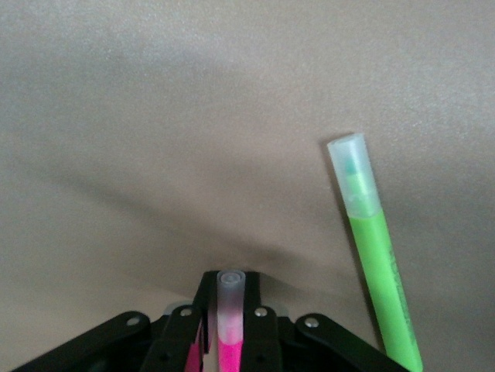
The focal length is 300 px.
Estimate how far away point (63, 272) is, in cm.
16.7
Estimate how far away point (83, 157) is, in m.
0.148
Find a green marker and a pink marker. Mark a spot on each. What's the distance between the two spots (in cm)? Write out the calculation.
Green marker: pixel (376, 263), depth: about 14.0 cm
Pink marker: pixel (230, 322), depth: about 15.4 cm
Difference across the image: about 7.7 cm
Depth difference = 15.4 - 14.0 = 1.4 cm
Straight-line distance = sqrt(difference across the image^2 + depth difference^2) = sqrt(7.7^2 + 1.4^2) = 7.8 cm
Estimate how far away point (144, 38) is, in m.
0.131
